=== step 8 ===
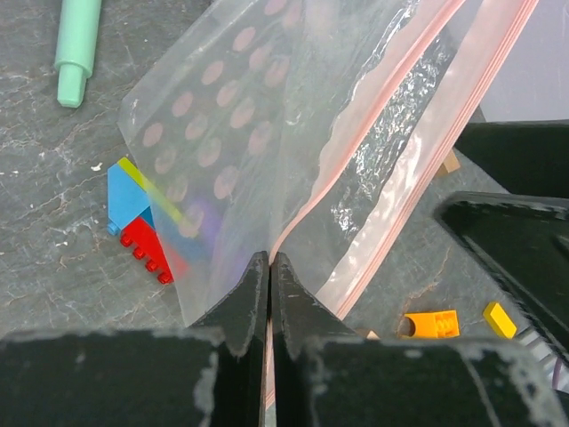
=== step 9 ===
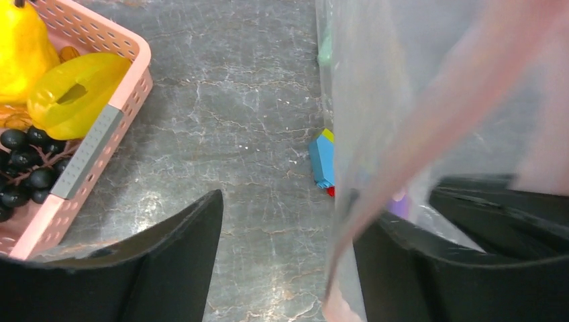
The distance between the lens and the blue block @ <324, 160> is 334 mm.
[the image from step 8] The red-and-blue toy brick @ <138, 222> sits 332 mm from the camera.
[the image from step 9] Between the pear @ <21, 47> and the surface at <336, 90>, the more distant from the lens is the surface at <336, 90>.
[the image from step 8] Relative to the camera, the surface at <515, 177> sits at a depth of 200 mm.
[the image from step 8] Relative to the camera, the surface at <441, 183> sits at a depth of 560 mm.
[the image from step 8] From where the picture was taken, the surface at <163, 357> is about 32 mm away.
